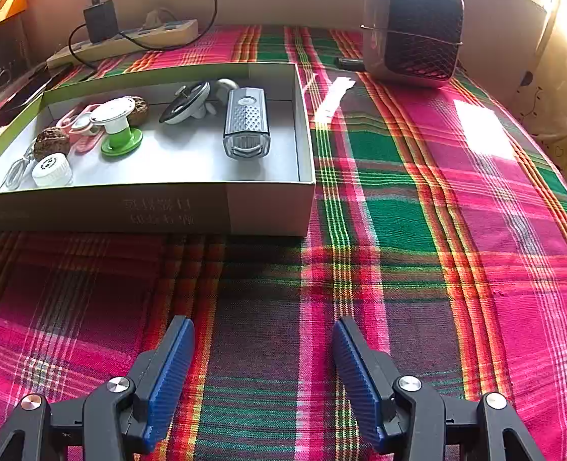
Prompt: Tell me how far into the scene the small heater at 414,29 sits, measured from the camera. Give it in mm. Answer in a sentence.
Response: The small heater at 414,29 sits 243 millimetres from the camera.

Prompt: For pixel 14,283 and the brown walnut at 52,141, whose distance to the camera is larger? Answer in a sentence.
Response: Depth comparison of pixel 14,283 and the brown walnut at 52,141: the farther is the brown walnut at 52,141.

Prompt: Out of pixel 308,177 and the green-and-white spool at 119,130, which one is the farther away? Answer in a sentence.
Response: Between the green-and-white spool at 119,130 and pixel 308,177, the one that lies farther from the camera is the green-and-white spool at 119,130.

Prompt: depth of the shallow green-rimmed cardboard box at 142,211
Give it in mm. Answer in a sentence.
Response: Relative to the camera, the shallow green-rimmed cardboard box at 142,211 sits at a depth of 136 millimetres.

Prompt: I wonder if the power strip at 125,45 is further away from the camera than the silver bike light at 245,130. (Y/N)
Response: Y

Prompt: distance from camera to pixel 247,339 in mm? Answer in a sentence.
Response: Seen from the camera, pixel 247,339 lies at a depth of 120 millimetres.

Prompt: I need to know which is nearer the camera, the white cap at 53,171 or pixel 292,35. Answer in a sentence.
Response: Looking at the white cap at 53,171 and pixel 292,35, what sits nearer the lens is the white cap at 53,171.

Prompt: depth from camera for pixel 378,393
Give it in mm. Answer in a sentence.
Response: Pixel 378,393 has a depth from the camera of 71 millimetres.

